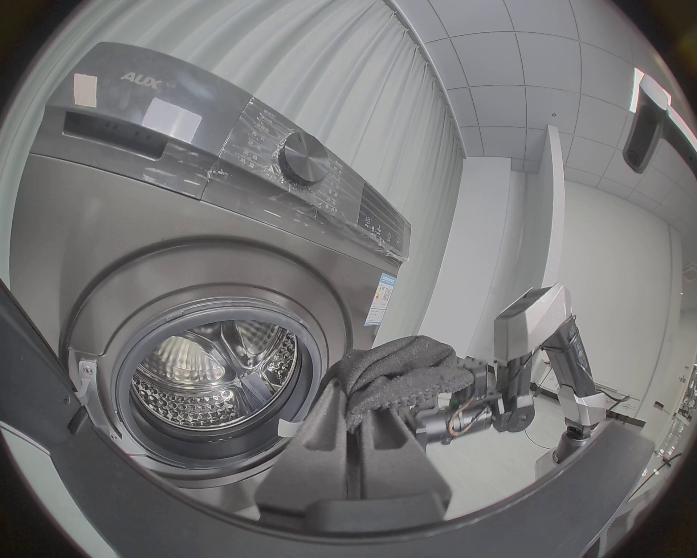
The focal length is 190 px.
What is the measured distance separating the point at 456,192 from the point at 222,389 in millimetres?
3105

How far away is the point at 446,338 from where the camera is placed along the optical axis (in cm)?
220.3

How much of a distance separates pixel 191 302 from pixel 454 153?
3.031 m

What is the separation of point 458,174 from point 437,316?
6.798ft

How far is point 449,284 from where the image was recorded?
230.2 cm

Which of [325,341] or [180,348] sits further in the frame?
[180,348]

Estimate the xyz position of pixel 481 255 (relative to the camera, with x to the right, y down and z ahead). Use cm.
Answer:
(174.0, -30.6, 212.5)

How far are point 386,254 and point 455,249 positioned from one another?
7.949 feet

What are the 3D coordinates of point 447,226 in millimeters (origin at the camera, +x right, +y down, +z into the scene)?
(1302, -690, 2250)

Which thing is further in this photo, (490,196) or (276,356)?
(490,196)

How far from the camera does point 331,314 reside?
30.6 cm

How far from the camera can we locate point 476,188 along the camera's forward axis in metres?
2.263

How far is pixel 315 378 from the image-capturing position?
316 mm

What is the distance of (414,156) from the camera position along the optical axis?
1.313 meters

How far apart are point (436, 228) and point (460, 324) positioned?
1.233 meters

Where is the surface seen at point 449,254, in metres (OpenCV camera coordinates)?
(1.376, -0.328, 2.349)

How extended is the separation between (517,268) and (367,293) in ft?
8.670

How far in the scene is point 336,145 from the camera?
0.810 meters

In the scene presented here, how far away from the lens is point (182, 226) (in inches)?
5.11

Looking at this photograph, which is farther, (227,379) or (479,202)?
(479,202)

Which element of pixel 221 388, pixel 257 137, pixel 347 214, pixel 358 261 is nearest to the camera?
pixel 257 137

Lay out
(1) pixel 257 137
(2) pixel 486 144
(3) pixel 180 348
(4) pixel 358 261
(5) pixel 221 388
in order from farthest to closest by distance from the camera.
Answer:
1. (2) pixel 486 144
2. (5) pixel 221 388
3. (3) pixel 180 348
4. (4) pixel 358 261
5. (1) pixel 257 137

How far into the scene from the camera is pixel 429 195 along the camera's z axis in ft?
5.425
